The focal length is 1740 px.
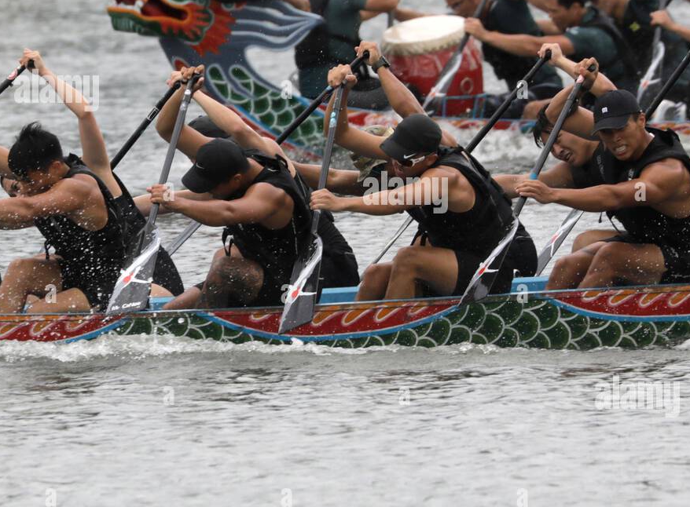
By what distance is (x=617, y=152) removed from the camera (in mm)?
8950

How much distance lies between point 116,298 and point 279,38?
17.9 ft

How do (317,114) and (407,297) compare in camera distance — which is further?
(317,114)

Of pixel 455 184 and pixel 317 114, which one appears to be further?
pixel 317 114

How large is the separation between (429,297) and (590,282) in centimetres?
87

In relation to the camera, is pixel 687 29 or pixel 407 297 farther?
pixel 687 29

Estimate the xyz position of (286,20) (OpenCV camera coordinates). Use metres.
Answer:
(-0.48, -1.91, 14.27)

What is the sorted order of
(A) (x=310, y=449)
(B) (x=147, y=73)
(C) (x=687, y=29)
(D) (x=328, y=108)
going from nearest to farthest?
(A) (x=310, y=449) → (D) (x=328, y=108) → (C) (x=687, y=29) → (B) (x=147, y=73)

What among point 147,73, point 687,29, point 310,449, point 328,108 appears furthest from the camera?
point 147,73

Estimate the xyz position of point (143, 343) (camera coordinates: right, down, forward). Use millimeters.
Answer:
(-1084, 484, 9410)

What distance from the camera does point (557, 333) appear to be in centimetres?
926

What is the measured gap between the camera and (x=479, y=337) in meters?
9.29

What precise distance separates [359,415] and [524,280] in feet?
4.83

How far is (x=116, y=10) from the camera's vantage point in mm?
14313

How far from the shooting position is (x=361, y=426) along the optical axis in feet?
28.1

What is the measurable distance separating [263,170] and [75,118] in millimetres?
8637

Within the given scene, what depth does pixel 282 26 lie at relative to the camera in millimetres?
14299

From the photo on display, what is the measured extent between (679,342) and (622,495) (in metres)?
1.88

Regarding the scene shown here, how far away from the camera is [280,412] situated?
882 centimetres

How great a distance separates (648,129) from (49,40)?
13.9 meters

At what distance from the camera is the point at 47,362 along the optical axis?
31.6ft

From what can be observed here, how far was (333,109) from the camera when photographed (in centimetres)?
960

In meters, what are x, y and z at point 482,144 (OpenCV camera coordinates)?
(1.19, -0.94, 14.97)
